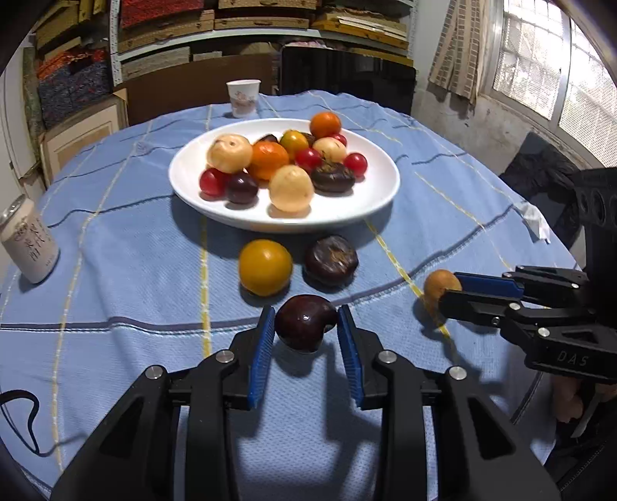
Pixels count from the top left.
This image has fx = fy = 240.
dist the spot at 302,367 to the blue checked tablecloth at 116,270 (centimetres) = 17.5
dark brown wrinkled fruit in frame = YES
paper cup pixel = 243,97
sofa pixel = no sofa visible
foreground pick, the spot at 437,150 vs the spot at 213,305 = spot at 213,305
yellow-orange round fruit pixel = 265,267
